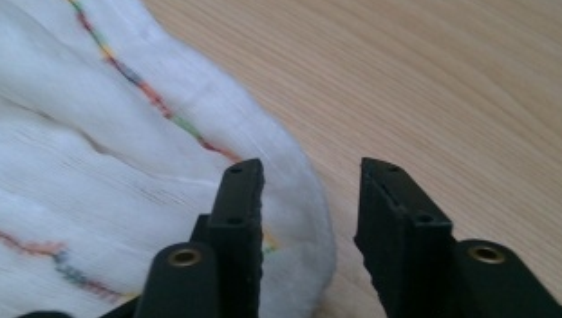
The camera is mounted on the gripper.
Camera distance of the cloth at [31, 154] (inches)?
Roughly 4.7 in
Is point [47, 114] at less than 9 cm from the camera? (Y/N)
N
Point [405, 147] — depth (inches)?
Roughly 6.4 in
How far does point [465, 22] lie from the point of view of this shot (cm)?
Roughly 20.5 cm
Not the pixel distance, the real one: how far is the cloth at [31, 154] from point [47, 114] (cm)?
Roughly 2.1 cm
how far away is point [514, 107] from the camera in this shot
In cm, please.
Roughly 18.0 cm
